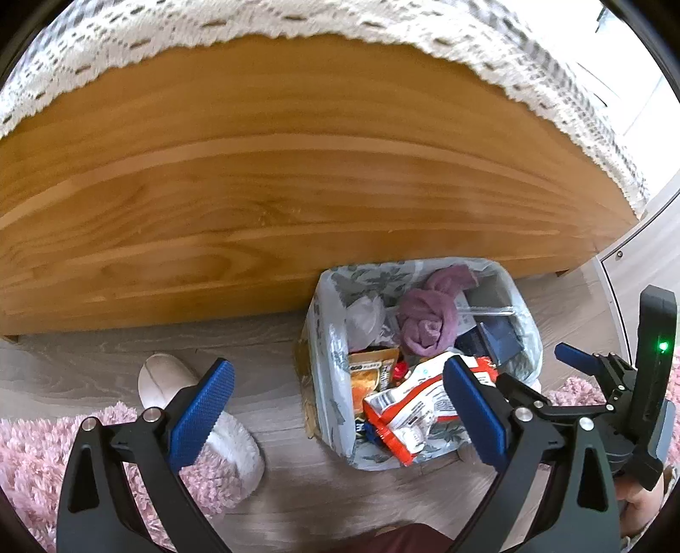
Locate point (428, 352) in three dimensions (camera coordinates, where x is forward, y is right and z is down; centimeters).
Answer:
(28.0, 10.4, 7.5)

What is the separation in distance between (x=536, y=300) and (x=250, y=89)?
0.773 metres

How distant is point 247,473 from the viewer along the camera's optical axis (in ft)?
0.822

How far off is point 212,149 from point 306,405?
348mm

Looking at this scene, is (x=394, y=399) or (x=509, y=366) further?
(x=509, y=366)

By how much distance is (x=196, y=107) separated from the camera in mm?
83

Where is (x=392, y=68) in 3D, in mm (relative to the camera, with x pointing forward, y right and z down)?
(84, 24, -97)

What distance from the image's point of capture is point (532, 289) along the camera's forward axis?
1.914ft

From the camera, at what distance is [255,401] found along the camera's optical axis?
0.361 metres

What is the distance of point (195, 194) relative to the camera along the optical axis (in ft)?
0.432

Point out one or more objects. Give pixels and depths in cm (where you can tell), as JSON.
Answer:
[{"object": "white slipper", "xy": [169, 383], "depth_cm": 27.9}, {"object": "wood-look floor", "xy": [106, 361]}, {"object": "pink shaggy rug", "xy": [33, 450]}]

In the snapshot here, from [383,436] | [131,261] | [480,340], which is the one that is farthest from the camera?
[480,340]

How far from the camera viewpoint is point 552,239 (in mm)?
309

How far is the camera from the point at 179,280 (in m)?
0.217

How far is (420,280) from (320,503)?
14.74 inches

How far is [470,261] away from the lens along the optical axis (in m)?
0.298

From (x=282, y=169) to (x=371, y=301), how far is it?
0.190m

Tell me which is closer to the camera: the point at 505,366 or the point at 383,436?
the point at 383,436
